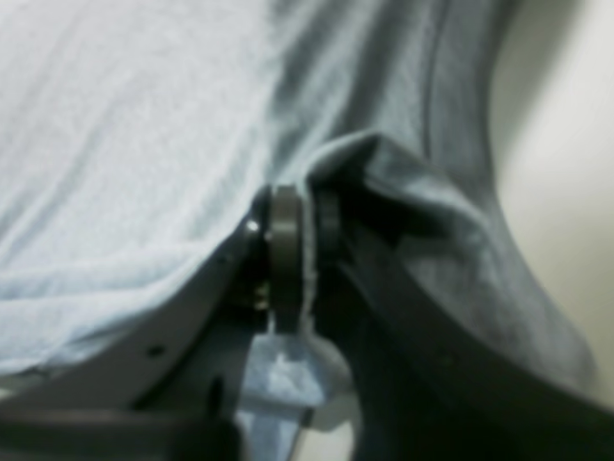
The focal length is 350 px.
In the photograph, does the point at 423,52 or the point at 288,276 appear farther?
the point at 423,52

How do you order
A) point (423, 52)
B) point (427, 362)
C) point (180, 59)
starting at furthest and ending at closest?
point (180, 59) > point (423, 52) > point (427, 362)

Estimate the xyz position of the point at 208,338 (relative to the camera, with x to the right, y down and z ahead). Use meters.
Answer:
(-0.018, 0.020, 0.064)

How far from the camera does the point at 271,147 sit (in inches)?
5.80

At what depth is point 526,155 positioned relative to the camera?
0.116 metres

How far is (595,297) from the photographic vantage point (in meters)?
0.103

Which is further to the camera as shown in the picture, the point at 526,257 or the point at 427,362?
the point at 526,257

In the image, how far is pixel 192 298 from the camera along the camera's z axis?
0.237 feet

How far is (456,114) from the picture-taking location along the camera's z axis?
119 mm

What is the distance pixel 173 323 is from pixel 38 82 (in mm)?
293

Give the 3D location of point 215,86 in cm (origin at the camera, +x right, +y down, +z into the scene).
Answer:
(-4.5, -7.1, 17.2)

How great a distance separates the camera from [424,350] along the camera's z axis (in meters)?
0.058

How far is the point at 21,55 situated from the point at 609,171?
1.268ft

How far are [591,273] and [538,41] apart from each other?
0.259ft

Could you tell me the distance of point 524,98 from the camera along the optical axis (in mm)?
119

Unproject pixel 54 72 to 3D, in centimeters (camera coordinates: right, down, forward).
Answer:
(-18.5, -11.6, 25.1)

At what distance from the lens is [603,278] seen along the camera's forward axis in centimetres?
10.3

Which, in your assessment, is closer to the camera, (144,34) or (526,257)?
(526,257)

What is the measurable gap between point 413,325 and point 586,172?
8.7 cm

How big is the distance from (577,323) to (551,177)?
0.147 ft

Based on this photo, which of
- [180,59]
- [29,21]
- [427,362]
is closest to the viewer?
[427,362]

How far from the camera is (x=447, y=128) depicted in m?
0.119

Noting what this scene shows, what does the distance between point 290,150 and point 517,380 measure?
0.369 ft
